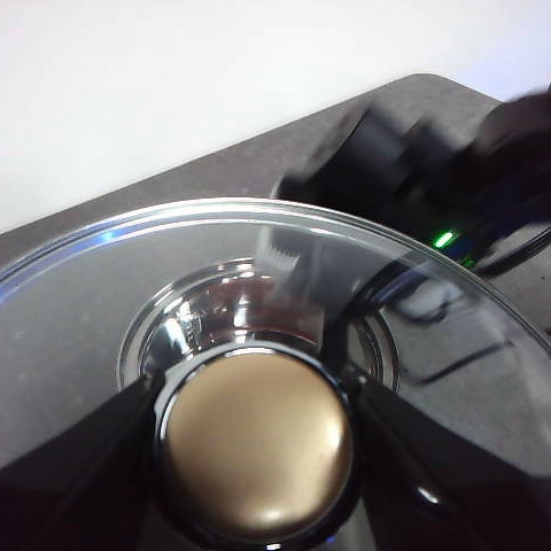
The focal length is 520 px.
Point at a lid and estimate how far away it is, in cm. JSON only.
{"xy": [55, 333], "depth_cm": 17.8}
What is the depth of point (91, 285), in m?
0.18
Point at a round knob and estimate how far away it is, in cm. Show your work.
Location: (260, 444)
Endpoints: (163, 445), (351, 445)
Span in pixels = 351 - 163 = 188 px
Actual span ≈ 3.7 cm
Depth = focal length × actual span / span in pixels = 520 × 3.7 / 188 = 10.2 cm
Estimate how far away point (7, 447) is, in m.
0.17
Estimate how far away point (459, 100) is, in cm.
105.2
